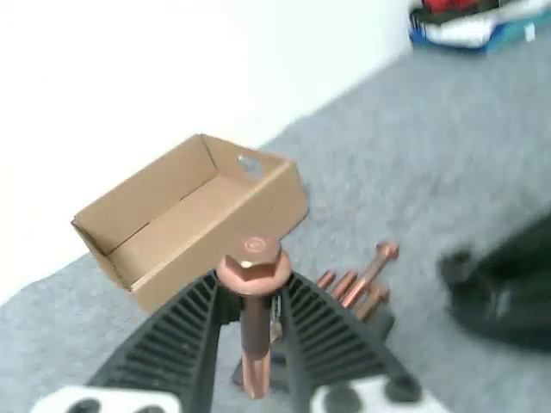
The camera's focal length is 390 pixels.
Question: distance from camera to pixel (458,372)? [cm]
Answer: 25.3 centimetres.

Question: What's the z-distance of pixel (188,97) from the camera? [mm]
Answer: 502 millimetres.

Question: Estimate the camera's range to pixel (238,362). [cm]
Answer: 29.0 centimetres.

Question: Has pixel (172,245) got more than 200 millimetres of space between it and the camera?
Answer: Yep.

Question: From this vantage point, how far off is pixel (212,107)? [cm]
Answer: 52.3 centimetres.

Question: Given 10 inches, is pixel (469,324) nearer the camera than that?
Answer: Yep.

